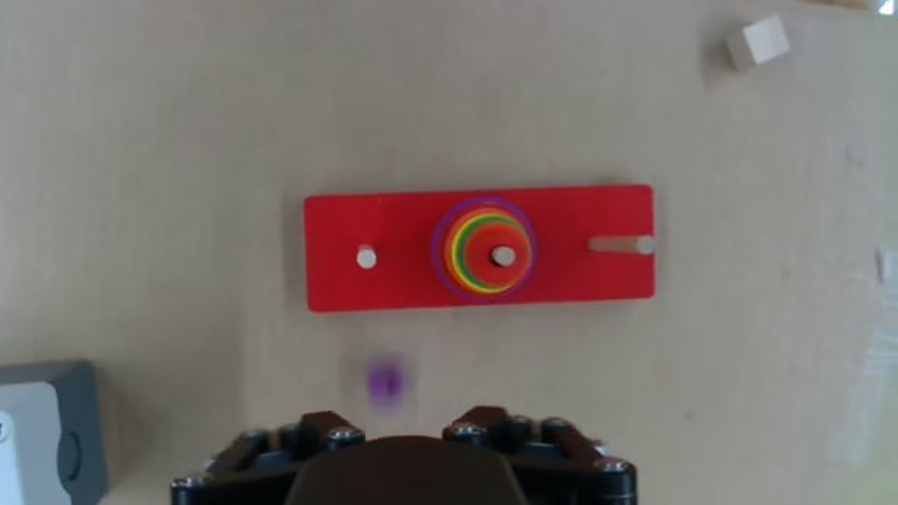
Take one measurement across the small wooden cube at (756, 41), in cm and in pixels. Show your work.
Real span ≈ 1.9 cm
Opposite edges: (749, 25), (765, 61)
Span in the image = √((765 − 749)² + (61 − 25)²) = 39 px
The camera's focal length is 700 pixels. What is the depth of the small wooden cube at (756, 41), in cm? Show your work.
Depth = focal length × real span / span in the image = 700 × 1.9 / 39 = 34.1 cm
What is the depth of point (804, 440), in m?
0.384
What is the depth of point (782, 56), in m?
0.374
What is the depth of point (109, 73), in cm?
34.9
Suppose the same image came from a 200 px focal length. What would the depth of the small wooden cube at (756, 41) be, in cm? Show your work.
Depth = focal length × real span / span in the image = 200 × 1.9 / 39 = 9.7 cm
